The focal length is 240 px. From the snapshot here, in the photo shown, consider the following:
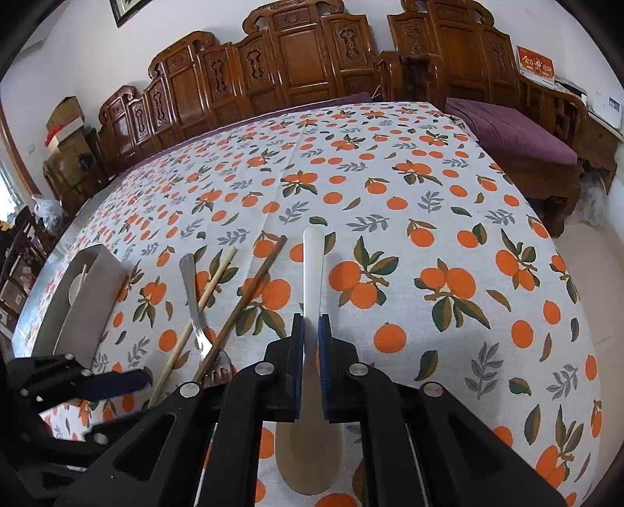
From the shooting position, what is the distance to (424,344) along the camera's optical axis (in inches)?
5.22

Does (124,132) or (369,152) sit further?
(124,132)

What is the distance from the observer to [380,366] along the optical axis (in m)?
0.131

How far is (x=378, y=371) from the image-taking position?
0.076 m

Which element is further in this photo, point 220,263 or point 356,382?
point 220,263

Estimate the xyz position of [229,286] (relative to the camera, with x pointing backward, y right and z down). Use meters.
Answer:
(-0.198, -0.070, 0.020)

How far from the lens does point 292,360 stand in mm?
86

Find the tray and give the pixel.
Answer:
(90, 308)

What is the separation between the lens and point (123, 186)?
1.904ft

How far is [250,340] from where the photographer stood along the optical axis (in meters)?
0.161

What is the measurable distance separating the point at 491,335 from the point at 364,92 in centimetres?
117.7

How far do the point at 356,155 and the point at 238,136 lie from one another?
13.36 inches

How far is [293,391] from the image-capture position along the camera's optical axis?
0.236 ft

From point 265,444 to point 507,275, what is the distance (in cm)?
21.0

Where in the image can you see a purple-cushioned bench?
[515, 137]

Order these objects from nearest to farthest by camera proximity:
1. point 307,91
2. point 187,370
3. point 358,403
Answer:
point 358,403
point 187,370
point 307,91

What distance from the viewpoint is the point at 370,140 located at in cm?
32.5

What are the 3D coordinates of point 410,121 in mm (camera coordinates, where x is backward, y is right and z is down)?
(-360, 183, -262)

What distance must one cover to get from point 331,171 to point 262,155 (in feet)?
0.493

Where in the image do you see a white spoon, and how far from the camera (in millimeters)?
(313,265), 156 millimeters
